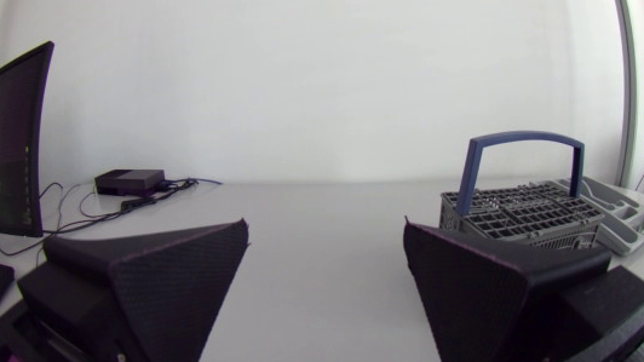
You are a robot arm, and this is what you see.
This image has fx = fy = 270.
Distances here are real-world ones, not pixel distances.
Distance (point 202,18, point 325,126): 522 mm.
point 325,126 observed depth: 780 mm.
point 287,259 z-depth: 434 mm.
point 220,319 distance from point 443,305: 307 mm.
point 220,319 depth (from camera): 295 mm.
real distance point 542,19 to point 287,259: 1137 mm.
